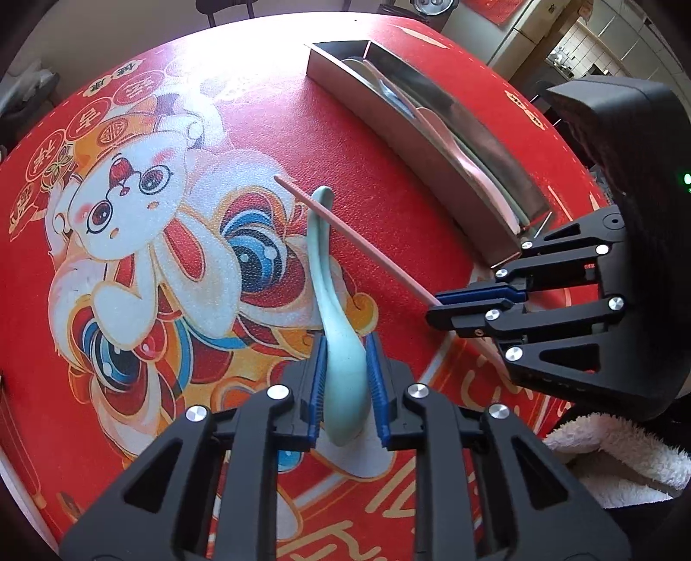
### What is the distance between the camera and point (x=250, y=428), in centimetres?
Approximately 6.2 cm.

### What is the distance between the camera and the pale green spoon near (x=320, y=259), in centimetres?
Approximately 14.5 cm.

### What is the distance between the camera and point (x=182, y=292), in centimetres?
Approximately 13.5 cm.

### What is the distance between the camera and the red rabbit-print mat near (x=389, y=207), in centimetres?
Approximately 18.8 cm.

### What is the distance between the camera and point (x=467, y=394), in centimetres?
Approximately 15.6 cm.

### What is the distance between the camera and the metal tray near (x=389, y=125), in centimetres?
Approximately 19.2 cm.

